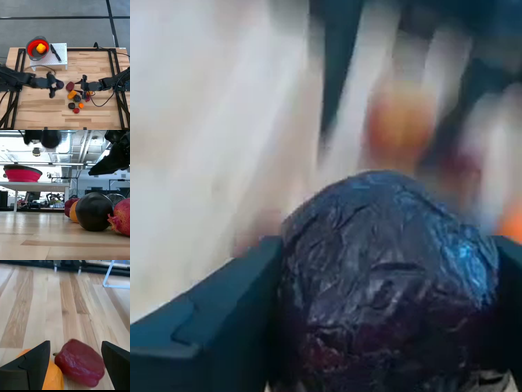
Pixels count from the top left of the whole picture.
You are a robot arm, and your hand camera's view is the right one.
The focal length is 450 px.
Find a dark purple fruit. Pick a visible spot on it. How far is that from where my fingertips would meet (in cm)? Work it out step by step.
Where the fingertips would meet: pixel (392, 257), depth ≈ 11.0 cm
Dark purple fruit: pixel (388, 292), depth ≈ 7.9 cm
Ahead = object depth - fingertip depth = 7.9 - 11.0 = -3.1 cm
Right of the fingertips ≈ -0.4 cm
Down from the fingertips ≈ 0.1 cm
Total distance = √(ahead² + right² + down²) = √((-3.1)² + (-0.4)² + 0.1²) = 3.1 cm
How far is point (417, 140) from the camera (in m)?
0.38
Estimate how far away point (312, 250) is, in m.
0.09
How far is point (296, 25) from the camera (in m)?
0.54
